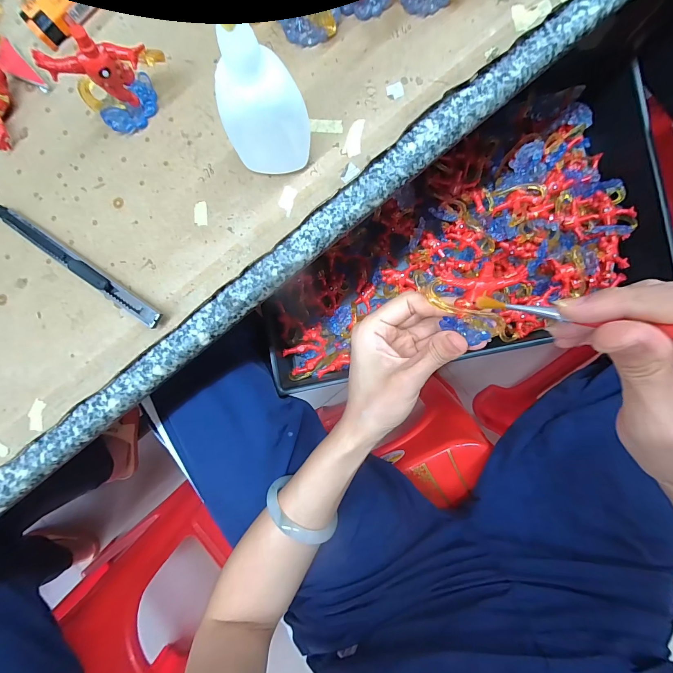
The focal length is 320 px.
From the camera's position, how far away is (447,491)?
1.451 ft

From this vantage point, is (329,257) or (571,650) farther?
(329,257)

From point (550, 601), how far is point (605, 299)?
295mm

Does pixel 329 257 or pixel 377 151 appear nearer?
pixel 377 151

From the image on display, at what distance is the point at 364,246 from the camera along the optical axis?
40.6 centimetres

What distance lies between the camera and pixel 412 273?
0.420 m

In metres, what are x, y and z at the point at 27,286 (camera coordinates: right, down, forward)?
(-0.202, -0.032, 0.213)

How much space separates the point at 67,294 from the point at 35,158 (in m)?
0.093

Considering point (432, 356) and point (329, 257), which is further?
point (329, 257)

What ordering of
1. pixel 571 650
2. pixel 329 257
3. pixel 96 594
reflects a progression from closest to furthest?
pixel 571 650
pixel 329 257
pixel 96 594

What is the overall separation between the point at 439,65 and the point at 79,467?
0.863 metres

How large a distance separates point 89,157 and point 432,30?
0.232 meters

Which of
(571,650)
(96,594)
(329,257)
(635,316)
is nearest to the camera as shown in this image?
(635,316)

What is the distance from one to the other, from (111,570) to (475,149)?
988 millimetres

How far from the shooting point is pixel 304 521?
0.259 m

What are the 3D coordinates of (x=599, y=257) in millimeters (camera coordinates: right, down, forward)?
(305, -91, 376)

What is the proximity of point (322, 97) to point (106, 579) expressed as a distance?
88.4cm

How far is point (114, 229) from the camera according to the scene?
211 millimetres

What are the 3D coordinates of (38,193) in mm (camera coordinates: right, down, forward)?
(-196, -94, 215)

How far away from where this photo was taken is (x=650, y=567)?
0.306 m

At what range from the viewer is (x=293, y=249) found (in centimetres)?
21.4

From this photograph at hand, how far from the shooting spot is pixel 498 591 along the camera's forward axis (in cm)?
29.1

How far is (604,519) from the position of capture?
333mm
